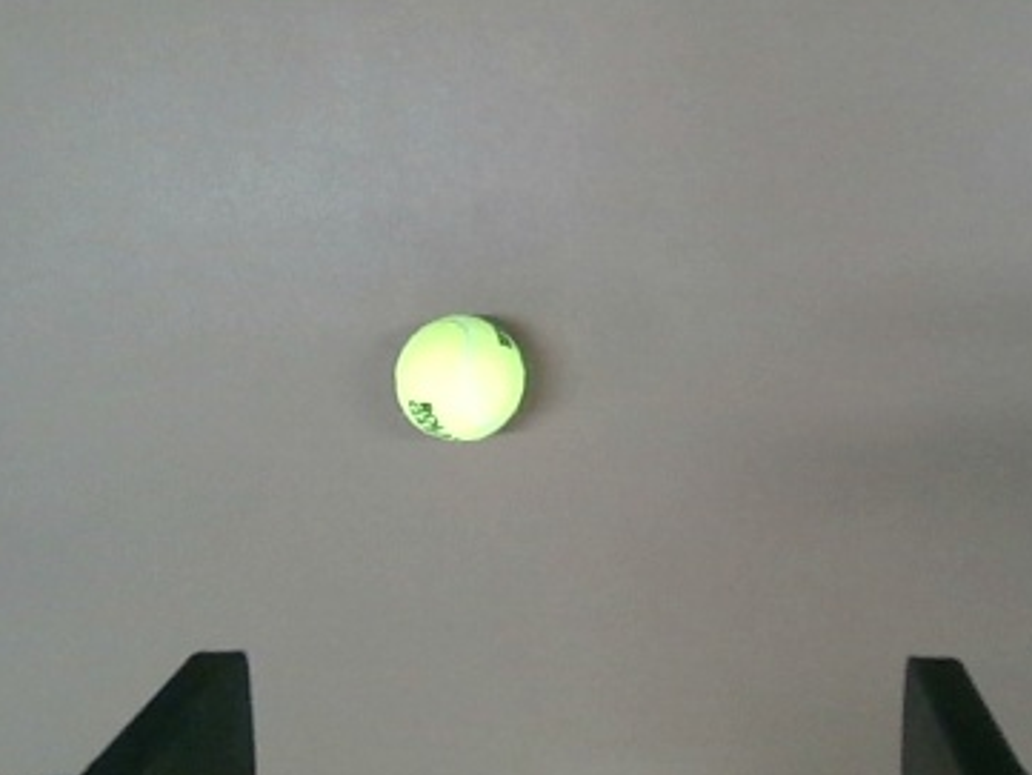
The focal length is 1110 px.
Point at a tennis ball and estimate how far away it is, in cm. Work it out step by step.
Location: (461, 361)
Edge pixels: (395, 377), (524, 377)
Apparent size = 524 - 395 = 129 px
Physical size: about 6.8 cm
Distance = focal length * physical size / apparent size = 1110 * 6.8 / 129 = 58.5 cm
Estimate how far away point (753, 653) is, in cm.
64.4
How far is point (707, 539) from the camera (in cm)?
63.9
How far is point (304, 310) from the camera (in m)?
0.636
